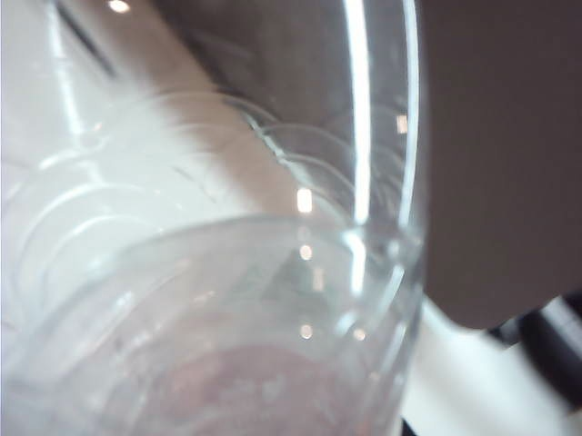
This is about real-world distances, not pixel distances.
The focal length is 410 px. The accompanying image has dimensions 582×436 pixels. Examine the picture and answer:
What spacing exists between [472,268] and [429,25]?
0.236 m

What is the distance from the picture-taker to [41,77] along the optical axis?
0.261 m

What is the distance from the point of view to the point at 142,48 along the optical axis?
1.193 ft

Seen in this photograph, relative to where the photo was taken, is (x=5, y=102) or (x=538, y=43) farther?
(x=538, y=43)

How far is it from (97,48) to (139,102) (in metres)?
0.051

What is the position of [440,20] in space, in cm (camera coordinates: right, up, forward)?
(11.9, 16.1, 34.2)

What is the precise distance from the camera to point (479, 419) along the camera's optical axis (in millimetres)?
439

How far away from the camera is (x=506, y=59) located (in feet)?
1.103

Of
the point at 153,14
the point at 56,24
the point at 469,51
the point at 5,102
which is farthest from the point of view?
the point at 153,14

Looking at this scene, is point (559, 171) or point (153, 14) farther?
point (153, 14)

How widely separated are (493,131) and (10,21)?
14.68 inches

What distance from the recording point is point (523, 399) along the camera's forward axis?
0.568 metres

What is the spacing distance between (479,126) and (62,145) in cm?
32.6

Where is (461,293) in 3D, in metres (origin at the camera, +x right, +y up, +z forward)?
(0.176, -0.082, 0.441)

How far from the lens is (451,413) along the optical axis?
40.3cm

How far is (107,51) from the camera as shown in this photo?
326mm

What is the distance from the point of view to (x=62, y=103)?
26.4 cm

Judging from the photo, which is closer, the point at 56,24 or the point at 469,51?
the point at 56,24

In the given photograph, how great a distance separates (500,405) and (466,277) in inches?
7.59

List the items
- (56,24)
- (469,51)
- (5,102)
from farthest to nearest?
(469,51)
(56,24)
(5,102)

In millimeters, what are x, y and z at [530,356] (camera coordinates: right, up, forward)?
(368, -220, 652)

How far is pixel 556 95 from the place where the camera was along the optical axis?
0.335 m

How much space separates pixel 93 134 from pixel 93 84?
0.044 m
